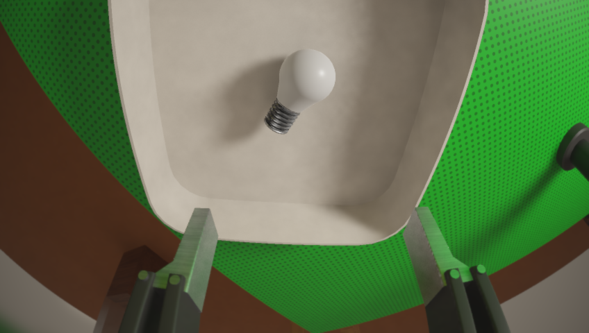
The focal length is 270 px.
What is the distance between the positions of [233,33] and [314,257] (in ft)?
1.137

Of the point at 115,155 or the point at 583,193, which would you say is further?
the point at 583,193

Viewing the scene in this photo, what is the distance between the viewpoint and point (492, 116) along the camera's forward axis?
0.274 meters

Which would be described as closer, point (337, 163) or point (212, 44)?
point (212, 44)

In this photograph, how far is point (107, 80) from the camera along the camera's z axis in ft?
0.779

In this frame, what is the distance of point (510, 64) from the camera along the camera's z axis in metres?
0.232

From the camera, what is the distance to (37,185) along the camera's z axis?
1348mm

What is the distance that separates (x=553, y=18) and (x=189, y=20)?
414 mm

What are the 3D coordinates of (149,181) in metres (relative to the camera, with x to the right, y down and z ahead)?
(-0.146, 0.015, 0.249)

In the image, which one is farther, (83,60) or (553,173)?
(553,173)

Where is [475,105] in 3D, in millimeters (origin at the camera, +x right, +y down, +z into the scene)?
(212, -71, 266)

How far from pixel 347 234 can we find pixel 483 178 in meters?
0.226

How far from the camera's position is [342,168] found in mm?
313

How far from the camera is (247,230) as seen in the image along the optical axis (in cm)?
30.1

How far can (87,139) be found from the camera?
0.916 ft

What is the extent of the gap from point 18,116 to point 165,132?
1727mm

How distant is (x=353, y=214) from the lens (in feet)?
1.100
